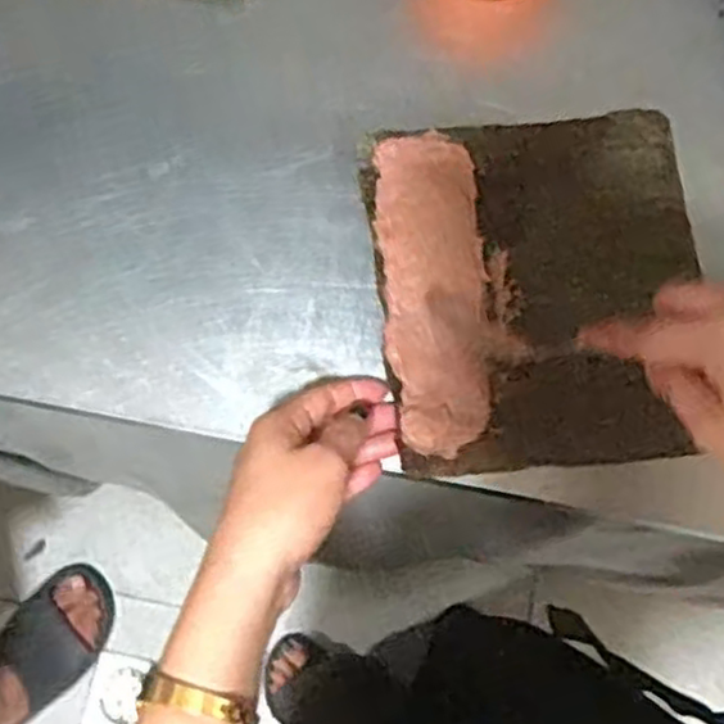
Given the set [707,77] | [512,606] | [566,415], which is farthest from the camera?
[512,606]

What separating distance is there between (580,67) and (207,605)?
0.394m

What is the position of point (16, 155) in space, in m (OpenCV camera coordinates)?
(-0.209, -0.124, 0.529)

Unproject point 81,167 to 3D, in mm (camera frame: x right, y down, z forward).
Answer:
(-168, -117, 527)

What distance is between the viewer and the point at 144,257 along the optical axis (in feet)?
1.684

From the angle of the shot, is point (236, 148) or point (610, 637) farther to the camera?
point (610, 637)

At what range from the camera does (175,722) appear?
34.0 cm

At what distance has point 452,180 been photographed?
20.04 inches

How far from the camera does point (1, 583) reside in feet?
4.149

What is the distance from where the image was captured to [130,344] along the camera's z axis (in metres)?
0.500

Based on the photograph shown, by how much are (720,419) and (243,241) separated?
0.281 metres

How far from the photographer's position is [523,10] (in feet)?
1.817

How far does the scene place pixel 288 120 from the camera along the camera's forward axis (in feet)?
1.744

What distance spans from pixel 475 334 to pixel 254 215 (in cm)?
14.6

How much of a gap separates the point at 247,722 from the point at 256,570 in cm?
5.8

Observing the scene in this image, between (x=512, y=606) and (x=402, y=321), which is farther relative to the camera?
(x=512, y=606)

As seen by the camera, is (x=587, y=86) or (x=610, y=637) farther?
(x=610, y=637)

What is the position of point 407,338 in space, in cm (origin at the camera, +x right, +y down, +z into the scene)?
(2.5, -1.3, 49.1)

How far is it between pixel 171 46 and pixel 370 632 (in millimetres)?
942

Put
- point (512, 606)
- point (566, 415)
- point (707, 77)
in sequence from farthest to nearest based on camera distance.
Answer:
point (512, 606)
point (707, 77)
point (566, 415)

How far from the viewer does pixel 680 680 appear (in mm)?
1271

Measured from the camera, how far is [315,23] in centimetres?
54.2

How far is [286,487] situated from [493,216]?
0.707ft
